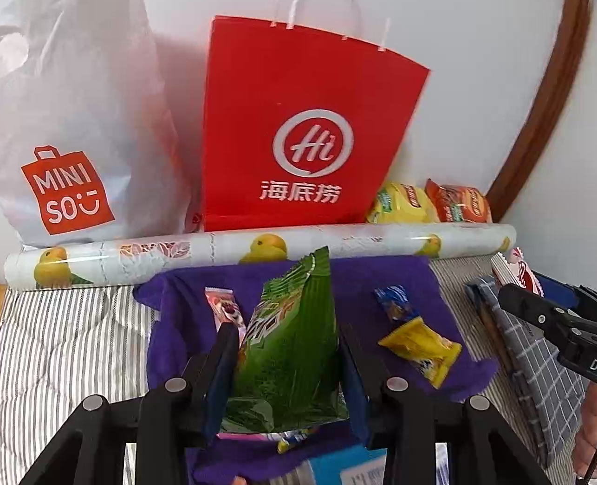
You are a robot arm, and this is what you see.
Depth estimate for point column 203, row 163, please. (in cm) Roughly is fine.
27 centimetres
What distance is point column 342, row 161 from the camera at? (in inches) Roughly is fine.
12 inches
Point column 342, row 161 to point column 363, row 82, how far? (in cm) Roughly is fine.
10 centimetres
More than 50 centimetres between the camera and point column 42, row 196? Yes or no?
No
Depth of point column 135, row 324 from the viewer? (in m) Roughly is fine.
0.26 metres
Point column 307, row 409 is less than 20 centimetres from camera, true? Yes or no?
Yes
